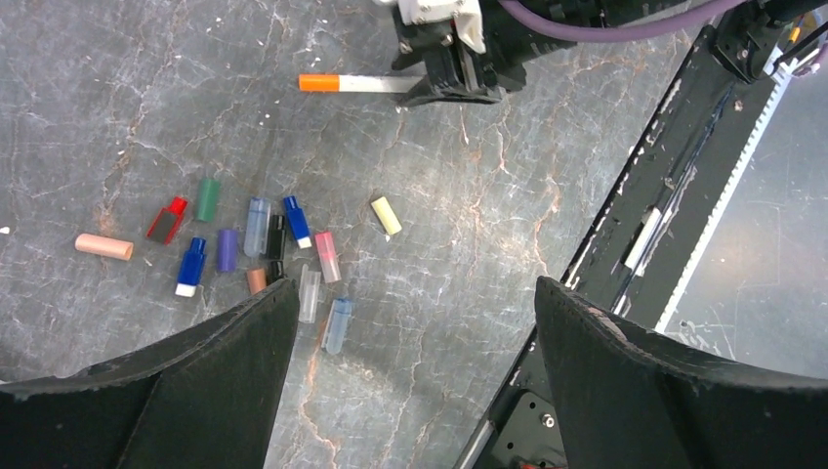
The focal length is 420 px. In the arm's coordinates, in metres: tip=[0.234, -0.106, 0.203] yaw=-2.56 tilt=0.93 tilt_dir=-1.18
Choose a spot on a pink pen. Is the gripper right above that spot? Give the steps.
Pink pen: pixel (326, 249)
Spot straight below the gripper: (354, 265)
Gap right in the image ≈ -0.022 m
Gap up in the image ≈ 0.012 m
Image right, in the arm's axes = (cos(yaw), sin(yaw)) = (cos(-2.56), sin(-2.56)) = (-0.836, -0.549)
Image up, in the arm's axes = (-sin(yaw), cos(yaw)) = (0.549, -0.836)
Move = gap right × image right + gap up × image up = -0.022 × (-0.836, -0.549) + 0.012 × (0.549, -0.836) = (0.025, 0.002) m
Target = tip + move = (0.234, -0.106) + (0.025, 0.002) = (0.259, -0.104) m
Distance to move = √(0.025² + 0.002²) = 0.025 m
Lined up (within 0.02 m)? 0.025 ≥ 0.02, so no
